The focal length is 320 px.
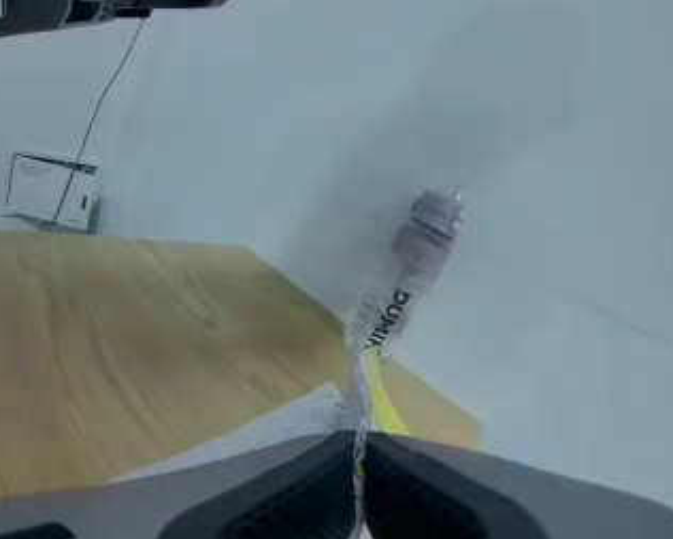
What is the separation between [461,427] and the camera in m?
0.424

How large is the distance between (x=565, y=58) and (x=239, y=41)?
766 millimetres

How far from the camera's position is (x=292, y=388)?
361 millimetres

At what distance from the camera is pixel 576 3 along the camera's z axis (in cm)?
35.2

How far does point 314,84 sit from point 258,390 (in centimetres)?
59.4

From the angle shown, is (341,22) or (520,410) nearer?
(520,410)

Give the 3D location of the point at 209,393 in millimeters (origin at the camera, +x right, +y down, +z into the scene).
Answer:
(-126, 121, 297)

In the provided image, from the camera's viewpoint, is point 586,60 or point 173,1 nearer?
point 173,1

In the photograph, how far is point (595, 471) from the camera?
13.68 inches

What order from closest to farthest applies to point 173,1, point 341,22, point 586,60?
point 173,1 < point 586,60 < point 341,22

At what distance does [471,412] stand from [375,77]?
61.2cm

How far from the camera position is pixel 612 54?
1.098 ft

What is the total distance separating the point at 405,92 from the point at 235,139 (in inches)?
16.81

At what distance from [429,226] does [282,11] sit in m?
0.678

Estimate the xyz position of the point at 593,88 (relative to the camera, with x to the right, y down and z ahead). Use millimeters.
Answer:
(379, -275, 358)

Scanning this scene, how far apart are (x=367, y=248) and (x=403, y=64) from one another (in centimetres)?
34.4

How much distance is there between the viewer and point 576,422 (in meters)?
0.371

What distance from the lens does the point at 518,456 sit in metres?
0.413

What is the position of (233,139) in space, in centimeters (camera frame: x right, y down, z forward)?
(-25.5, -31.6, 74.1)

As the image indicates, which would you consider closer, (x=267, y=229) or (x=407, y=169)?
(x=407, y=169)

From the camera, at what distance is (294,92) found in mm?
645

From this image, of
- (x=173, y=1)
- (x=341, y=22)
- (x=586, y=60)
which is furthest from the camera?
(x=341, y=22)

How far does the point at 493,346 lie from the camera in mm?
444
